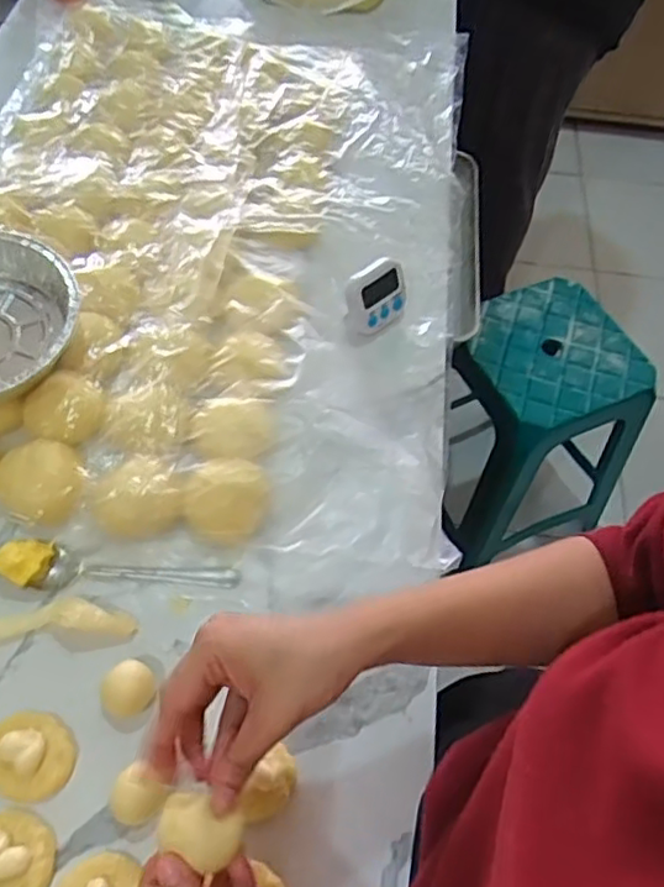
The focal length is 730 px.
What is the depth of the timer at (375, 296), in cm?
68.0
